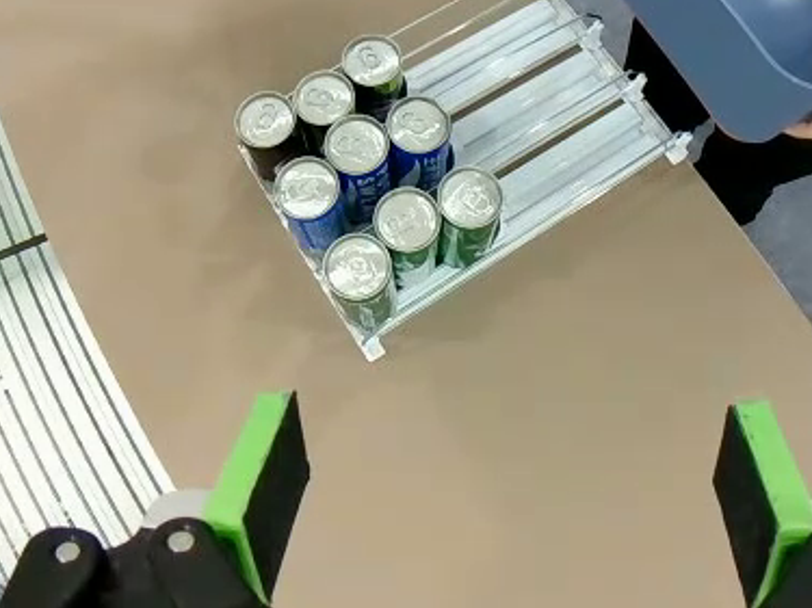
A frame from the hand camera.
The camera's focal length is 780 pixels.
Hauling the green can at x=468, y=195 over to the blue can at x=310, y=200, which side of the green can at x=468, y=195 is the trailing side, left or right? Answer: Right.
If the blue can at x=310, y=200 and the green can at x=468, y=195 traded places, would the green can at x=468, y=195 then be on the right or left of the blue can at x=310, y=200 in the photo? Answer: Left.
